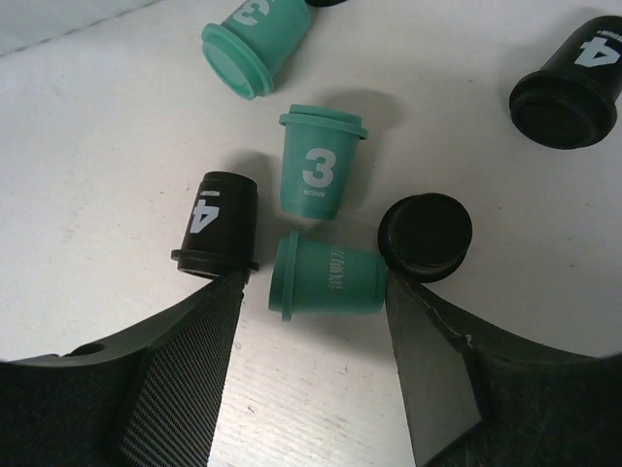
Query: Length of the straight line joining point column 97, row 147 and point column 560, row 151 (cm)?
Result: A straight line from point column 97, row 147 to point column 560, row 151 would be 21.8 cm long.
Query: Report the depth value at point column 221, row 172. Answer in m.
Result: Looking through the camera, point column 221, row 172 is about 0.160 m away.
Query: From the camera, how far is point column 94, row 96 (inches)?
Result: Looking through the camera, point column 94, row 96 is about 7.7 in away.
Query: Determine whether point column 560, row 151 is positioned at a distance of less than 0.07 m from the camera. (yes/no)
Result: No.
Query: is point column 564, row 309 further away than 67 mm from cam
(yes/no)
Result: Yes.
